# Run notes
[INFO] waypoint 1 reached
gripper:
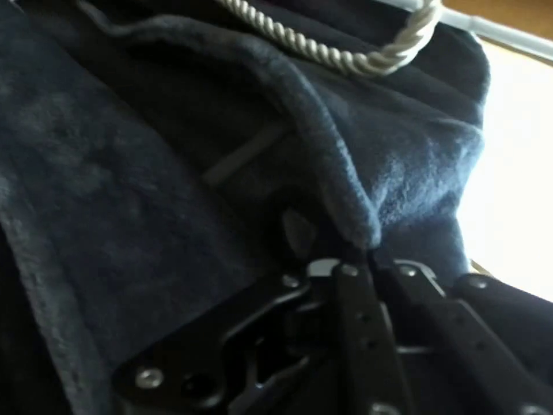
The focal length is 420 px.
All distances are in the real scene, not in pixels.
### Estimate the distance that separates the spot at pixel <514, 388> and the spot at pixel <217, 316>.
about 64 millimeters

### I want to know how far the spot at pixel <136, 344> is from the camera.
about 151 millimeters

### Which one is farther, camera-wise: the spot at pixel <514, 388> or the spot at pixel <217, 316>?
the spot at pixel <217, 316>

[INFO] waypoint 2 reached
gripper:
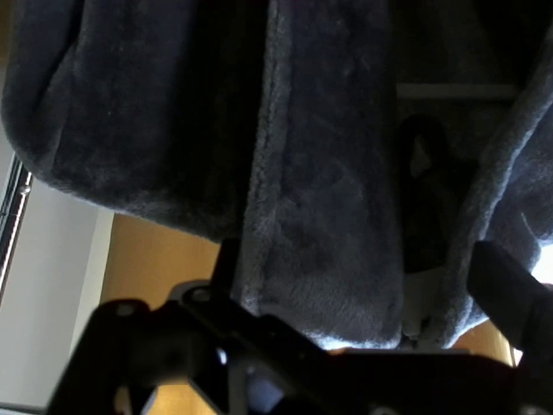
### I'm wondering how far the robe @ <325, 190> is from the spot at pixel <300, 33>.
about 88 millimeters

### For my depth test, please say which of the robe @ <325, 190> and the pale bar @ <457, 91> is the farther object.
the pale bar

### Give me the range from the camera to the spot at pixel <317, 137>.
about 211 millimeters

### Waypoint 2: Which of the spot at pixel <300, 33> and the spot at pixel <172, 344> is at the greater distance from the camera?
the spot at pixel <300, 33>

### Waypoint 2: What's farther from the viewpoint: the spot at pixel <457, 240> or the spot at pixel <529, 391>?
the spot at pixel <457, 240>

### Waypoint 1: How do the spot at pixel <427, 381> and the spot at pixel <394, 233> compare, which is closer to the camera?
the spot at pixel <427, 381>

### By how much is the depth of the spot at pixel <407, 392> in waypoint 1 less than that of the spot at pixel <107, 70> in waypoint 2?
168 millimeters

